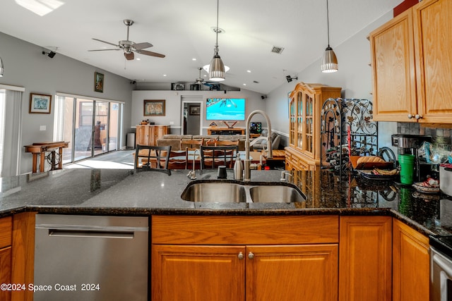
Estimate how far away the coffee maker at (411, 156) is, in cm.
163.0
